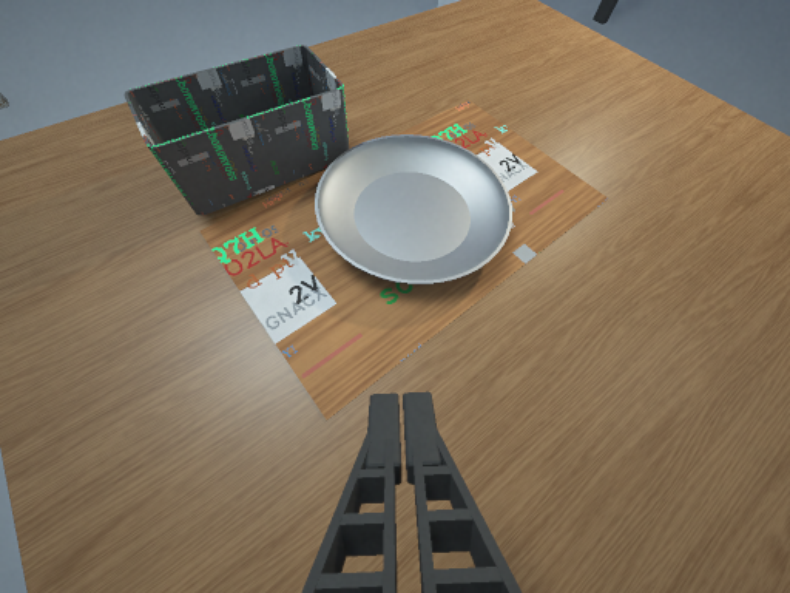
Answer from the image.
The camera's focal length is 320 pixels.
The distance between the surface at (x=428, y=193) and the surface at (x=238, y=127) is 18.4 centimetres.
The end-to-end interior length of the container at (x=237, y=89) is 16.7 centimetres.
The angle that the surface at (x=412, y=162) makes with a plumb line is 67°.
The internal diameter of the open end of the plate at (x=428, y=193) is 18.2 centimetres.
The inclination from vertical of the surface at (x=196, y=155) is 0°.
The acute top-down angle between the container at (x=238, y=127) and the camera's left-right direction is 33°.
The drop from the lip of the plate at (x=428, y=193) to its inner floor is 2.0 centimetres.
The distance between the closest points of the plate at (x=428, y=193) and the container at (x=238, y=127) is 1.2 centimetres.
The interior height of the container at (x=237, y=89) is 7.4 centimetres.
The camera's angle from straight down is 28°.
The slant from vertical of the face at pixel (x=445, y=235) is 90°.
